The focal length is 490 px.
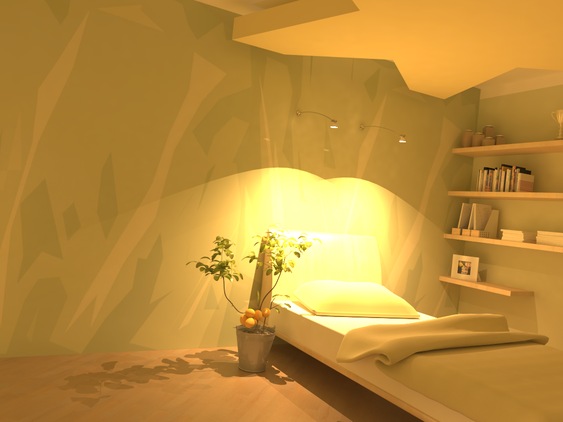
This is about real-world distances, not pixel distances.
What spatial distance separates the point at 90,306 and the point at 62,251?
395 mm

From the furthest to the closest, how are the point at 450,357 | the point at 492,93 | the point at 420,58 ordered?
the point at 492,93, the point at 420,58, the point at 450,357

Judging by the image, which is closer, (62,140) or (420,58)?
(62,140)

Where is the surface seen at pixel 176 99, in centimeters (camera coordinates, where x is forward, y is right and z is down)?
(330, -71, -76)

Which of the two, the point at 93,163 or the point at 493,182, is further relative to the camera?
the point at 493,182

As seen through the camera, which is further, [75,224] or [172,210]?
[172,210]

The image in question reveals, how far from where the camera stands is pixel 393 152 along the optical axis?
4234mm

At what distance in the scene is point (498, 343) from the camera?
263 centimetres

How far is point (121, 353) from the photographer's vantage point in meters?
3.18

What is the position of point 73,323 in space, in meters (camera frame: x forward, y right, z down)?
(3.06, -1.30, 0.71)

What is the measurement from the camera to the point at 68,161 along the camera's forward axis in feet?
9.83

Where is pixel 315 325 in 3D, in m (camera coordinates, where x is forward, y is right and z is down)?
(2.95, 0.20, 0.69)

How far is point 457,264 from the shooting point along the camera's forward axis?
448 cm

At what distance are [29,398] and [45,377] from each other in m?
0.28

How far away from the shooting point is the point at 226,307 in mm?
3550

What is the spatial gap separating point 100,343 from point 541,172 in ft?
12.1

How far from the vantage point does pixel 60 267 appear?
9.86 ft

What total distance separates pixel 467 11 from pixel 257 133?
164cm

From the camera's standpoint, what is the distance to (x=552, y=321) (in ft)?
12.8

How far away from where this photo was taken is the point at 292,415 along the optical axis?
8.14 feet

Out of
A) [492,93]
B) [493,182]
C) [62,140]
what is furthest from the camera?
[492,93]

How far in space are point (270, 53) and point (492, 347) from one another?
8.10 ft

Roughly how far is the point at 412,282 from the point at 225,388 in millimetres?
2273
